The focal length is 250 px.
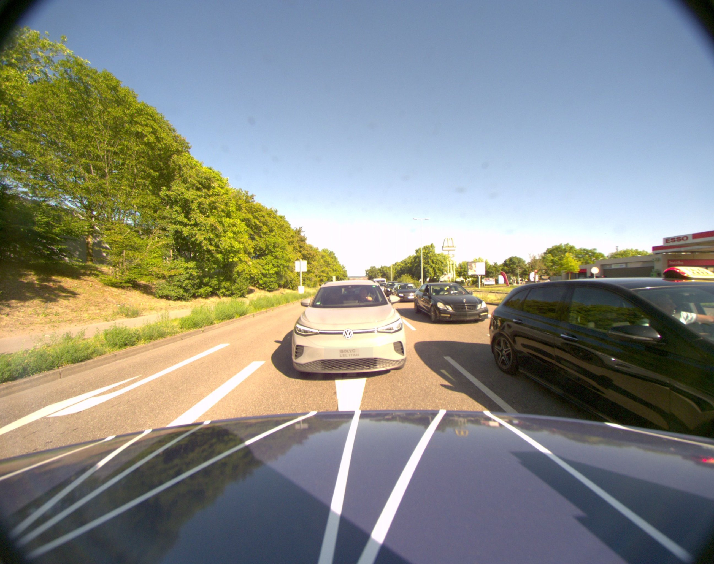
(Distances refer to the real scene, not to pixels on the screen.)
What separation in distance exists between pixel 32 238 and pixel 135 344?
886 centimetres

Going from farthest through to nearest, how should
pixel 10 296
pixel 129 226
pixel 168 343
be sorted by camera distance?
pixel 129 226 → pixel 10 296 → pixel 168 343

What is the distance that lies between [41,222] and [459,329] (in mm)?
17511

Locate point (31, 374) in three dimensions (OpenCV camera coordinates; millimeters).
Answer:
(-5518, 1516, 4237)

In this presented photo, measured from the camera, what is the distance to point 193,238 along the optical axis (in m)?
13.9

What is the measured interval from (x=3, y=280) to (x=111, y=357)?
9111 mm

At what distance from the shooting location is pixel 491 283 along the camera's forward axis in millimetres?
62914

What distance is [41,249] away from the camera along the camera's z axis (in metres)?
10.2

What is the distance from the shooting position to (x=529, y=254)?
37878 millimetres

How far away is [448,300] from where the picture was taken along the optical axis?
30.5 ft

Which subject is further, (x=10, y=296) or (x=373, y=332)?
(x=10, y=296)

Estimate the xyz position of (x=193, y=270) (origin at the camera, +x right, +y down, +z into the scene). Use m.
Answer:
(-9.88, -0.87, 14.99)

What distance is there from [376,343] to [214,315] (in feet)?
29.0

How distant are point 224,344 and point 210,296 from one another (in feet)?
44.7

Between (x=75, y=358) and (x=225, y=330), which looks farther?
(x=225, y=330)

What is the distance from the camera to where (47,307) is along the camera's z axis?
9.33 m

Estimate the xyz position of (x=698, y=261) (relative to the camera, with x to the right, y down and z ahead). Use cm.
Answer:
(4698, -317, 3464)

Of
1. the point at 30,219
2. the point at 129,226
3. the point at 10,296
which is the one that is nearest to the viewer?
the point at 10,296

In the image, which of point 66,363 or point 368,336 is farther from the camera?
point 66,363

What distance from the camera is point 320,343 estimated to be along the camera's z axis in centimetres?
358

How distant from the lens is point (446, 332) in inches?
320

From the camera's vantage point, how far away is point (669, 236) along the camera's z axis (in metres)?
28.0

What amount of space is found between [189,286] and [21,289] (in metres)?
6.13
